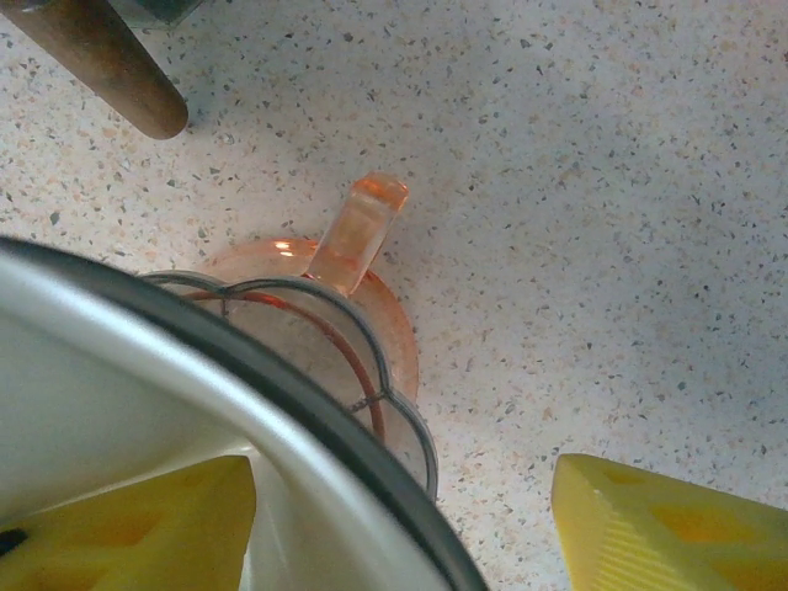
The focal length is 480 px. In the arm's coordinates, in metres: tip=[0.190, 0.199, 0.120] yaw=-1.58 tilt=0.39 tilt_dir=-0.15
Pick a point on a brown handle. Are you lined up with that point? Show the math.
Brown handle: at (83, 33)
Going straight down, the gripper lands at: (402, 479)
Error right in the image ≈ -0.072 m
Error up in the image ≈ 0.096 m
Image right, in the arm's axes = (cos(yaw), sin(yaw)) = (cos(-1.58), sin(-1.58)) = (-0.009, -1.000)
Image up, in the arm's axes = (-sin(yaw), cos(yaw)) = (1.000, -0.009)
Move = error right × image right + error up × image up = -0.072 × (-0.009, -1.000) + 0.096 × (1.000, -0.009) = (0.097, 0.071) m
Goal = tip + move = (0.190, 0.199) + (0.097, 0.071) = (0.287, 0.270) m
Length of the move = √(0.097² + 0.071²) = 0.120 m
Lined up (within 0.02 m)? 0.120 ≥ 0.02, so no
